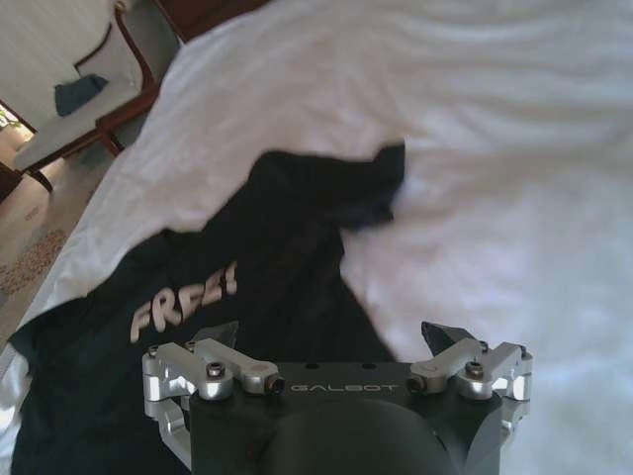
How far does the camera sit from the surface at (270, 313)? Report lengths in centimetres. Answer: 42.9
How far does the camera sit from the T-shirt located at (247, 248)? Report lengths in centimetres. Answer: 54.3
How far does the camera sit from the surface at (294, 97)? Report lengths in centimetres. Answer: 75.0
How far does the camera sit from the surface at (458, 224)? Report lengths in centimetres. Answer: 40.3
